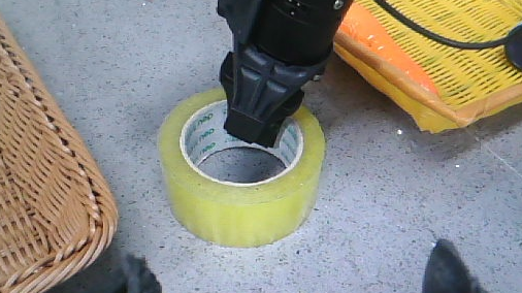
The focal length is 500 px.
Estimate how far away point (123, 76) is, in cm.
44.1
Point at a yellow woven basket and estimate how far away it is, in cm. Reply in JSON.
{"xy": [475, 1], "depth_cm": 55.8}
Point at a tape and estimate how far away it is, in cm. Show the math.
Position in the image: (225, 213)
Edges: (161, 155), (317, 186)
Apparent span = √((317 - 161)² + (186 - 155)²) = 159 px
Real span ≈ 10.2 cm
Distance = focal length × real span / apparent span = 500 × 10.2 / 159 = 32.1 cm
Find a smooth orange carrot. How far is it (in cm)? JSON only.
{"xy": [360, 25], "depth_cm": 44.6}
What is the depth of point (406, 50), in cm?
48.8
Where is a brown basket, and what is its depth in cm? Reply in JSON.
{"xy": [44, 207], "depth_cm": 31.7}
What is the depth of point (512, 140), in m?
0.429
